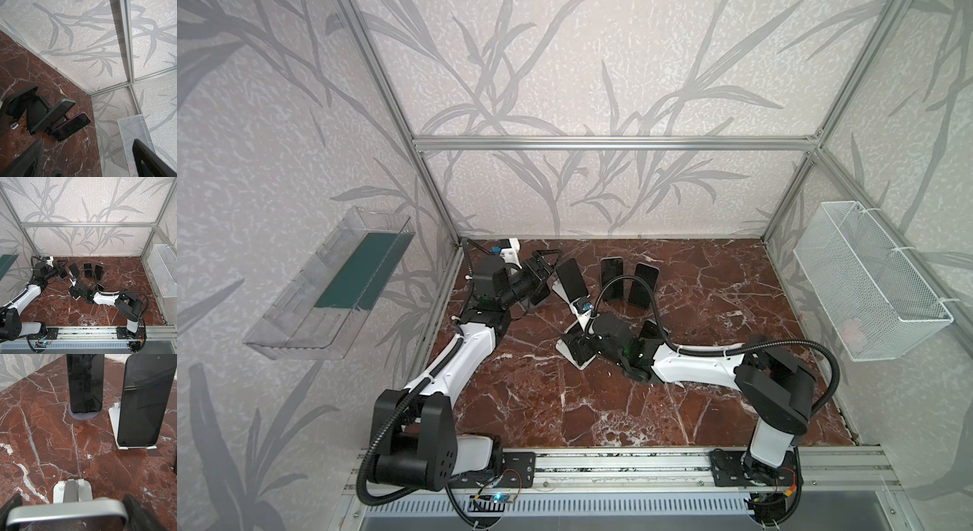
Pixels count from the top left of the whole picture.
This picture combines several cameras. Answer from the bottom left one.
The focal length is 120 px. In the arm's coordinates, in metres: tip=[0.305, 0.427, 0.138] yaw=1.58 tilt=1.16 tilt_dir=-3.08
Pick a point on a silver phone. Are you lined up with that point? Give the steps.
Silver phone: at (67, 511)
Spot straight below the gripper: (78, 518)
Offset right in the image ≈ 0.002 m
Offset up in the image ≈ -0.011 m, ignoring height (the point only appears above the landing spot because of the viewpoint)
Image right, in the arm's axes = (cos(yaw), sin(yaw)) = (cos(1.58), sin(1.58)) = (-0.009, 1.000)
Image up, in the arm's axes = (-sin(yaw), cos(yaw)) = (-1.000, -0.009)
Move = offset right * image right + offset up * image up = 0.002 * (-0.009, 1.000) + (-0.011) * (-1.000, -0.009) = (0.011, 0.002) m
Goal = tip + move = (0.305, 0.427) + (0.011, 0.002) = (0.316, 0.429) m
Distance to move = sqrt(0.011^2 + 0.002^2) = 0.011 m
Lined up (within 0.02 m)? 0.011 < 0.02, so yes
